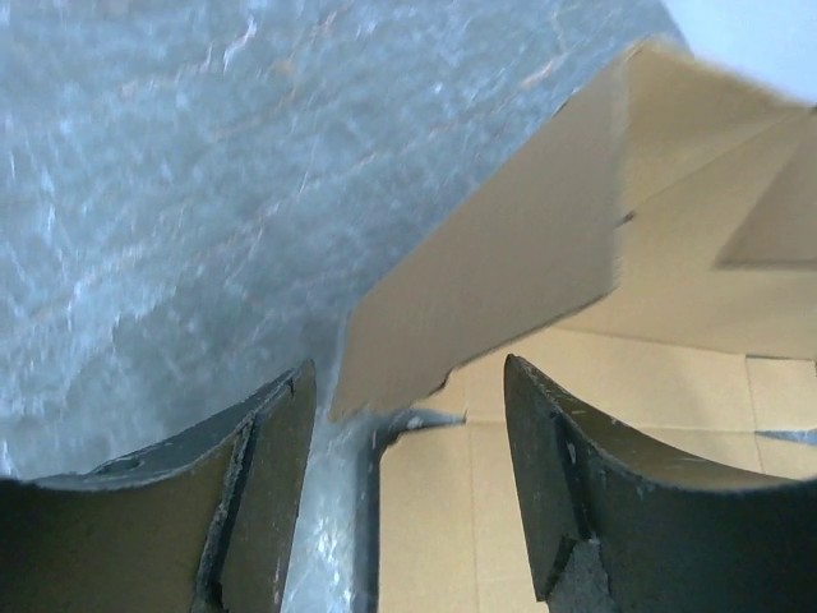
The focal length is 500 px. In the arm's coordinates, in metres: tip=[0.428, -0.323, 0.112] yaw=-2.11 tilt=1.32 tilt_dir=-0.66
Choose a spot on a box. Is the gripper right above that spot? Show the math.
Box: at (659, 313)
Where the gripper would land: (388, 386)
Offset right in the picture ≈ 0.178 m
Offset up in the picture ≈ 0.069 m
Picture right, in the arm's axes = (cos(yaw), sin(yaw)) = (cos(-2.11), sin(-2.11)) = (-0.513, -0.858)
Picture up, in the arm's axes = (-sin(yaw), cos(yaw)) = (0.858, -0.513)
Move = offset right · picture right + offset up · picture up = 0.178 · (-0.513, -0.858) + 0.069 · (0.858, -0.513) = (-0.032, -0.188) m
New position = tip + move = (0.428, -0.323) + (-0.032, -0.188) = (0.396, -0.511) m
Length of the move = √((-0.032)² + (-0.188)²) = 0.191 m
Lined up (within 0.02 m)? 0.191 ≥ 0.02, so no
